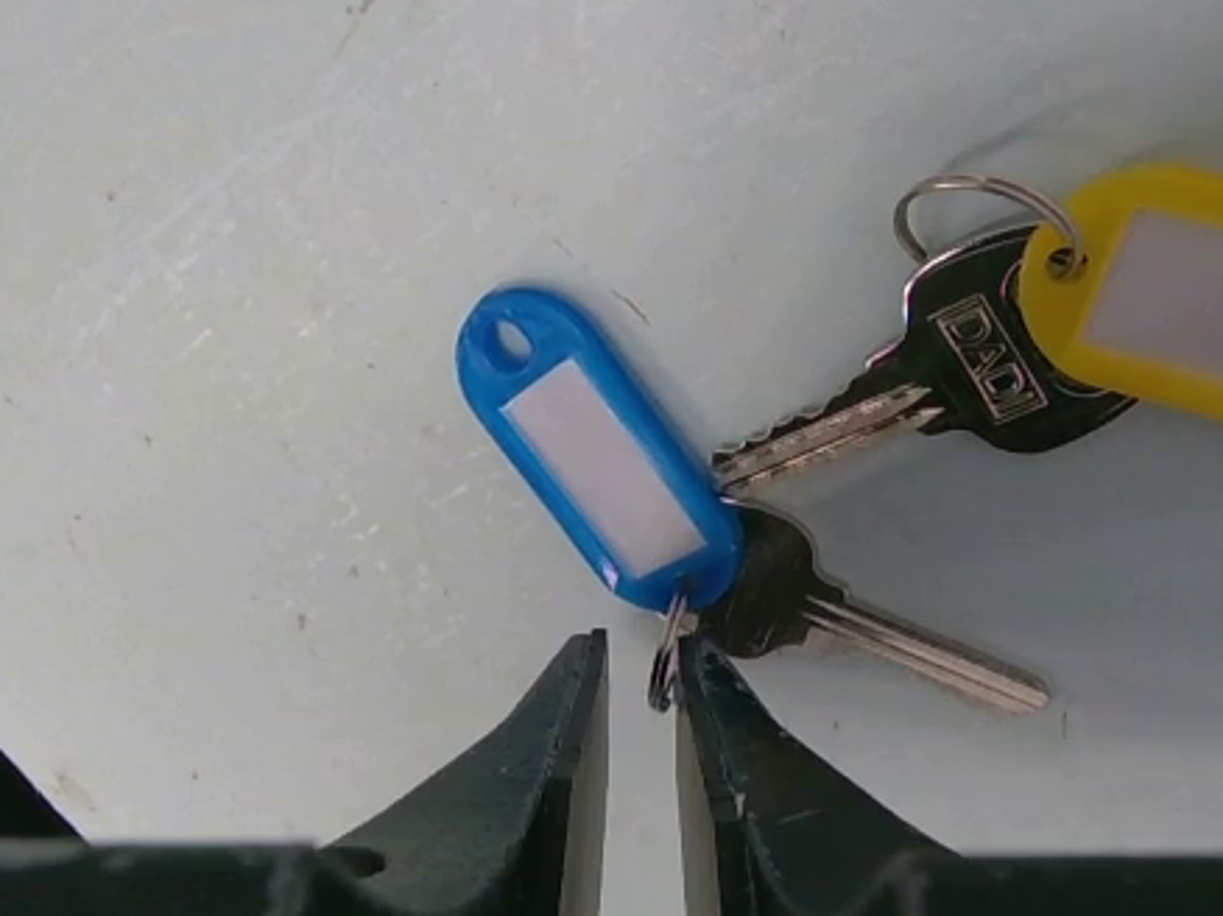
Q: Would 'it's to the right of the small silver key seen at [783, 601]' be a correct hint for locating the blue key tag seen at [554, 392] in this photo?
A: no
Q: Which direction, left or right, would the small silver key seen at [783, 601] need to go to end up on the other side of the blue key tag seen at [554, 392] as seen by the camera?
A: left
